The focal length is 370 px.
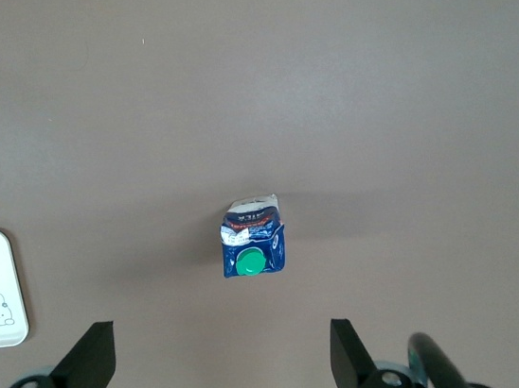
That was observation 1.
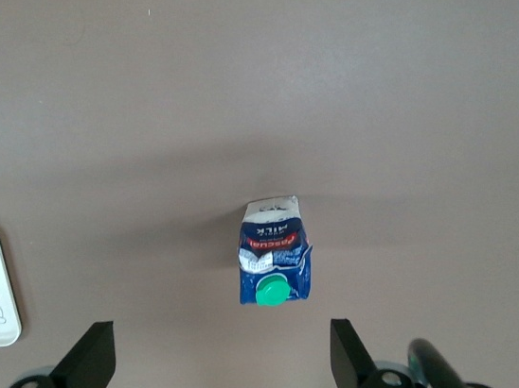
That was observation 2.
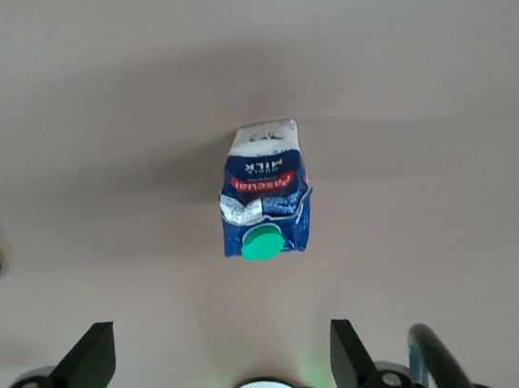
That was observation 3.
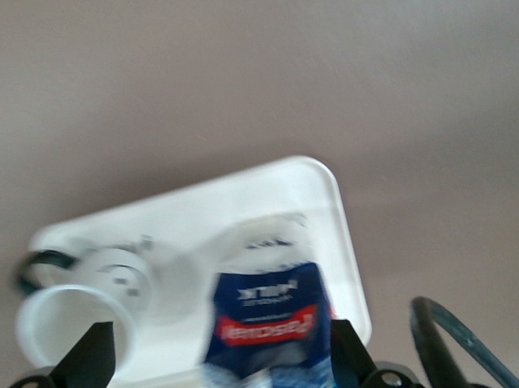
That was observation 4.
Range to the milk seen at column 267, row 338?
8.1 in.

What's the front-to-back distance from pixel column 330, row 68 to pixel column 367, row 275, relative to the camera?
2.0 in behind.

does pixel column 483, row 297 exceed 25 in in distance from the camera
No

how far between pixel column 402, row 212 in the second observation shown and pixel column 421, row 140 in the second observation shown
4.2 in or so.

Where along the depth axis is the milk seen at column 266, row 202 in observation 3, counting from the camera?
10.9 in, roughly.

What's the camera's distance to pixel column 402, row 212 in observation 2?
I'd say 21.4 in.

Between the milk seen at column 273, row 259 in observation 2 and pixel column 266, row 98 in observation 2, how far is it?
That's roughly 9.9 in.

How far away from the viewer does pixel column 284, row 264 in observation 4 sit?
I'd estimate 10.0 in.

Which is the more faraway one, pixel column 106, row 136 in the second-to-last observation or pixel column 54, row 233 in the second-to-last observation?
The farther one is pixel column 54, row 233 in the second-to-last observation.

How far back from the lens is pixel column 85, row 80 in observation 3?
It's about 17.1 in away.

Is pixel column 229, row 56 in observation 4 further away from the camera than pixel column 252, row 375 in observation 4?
Yes

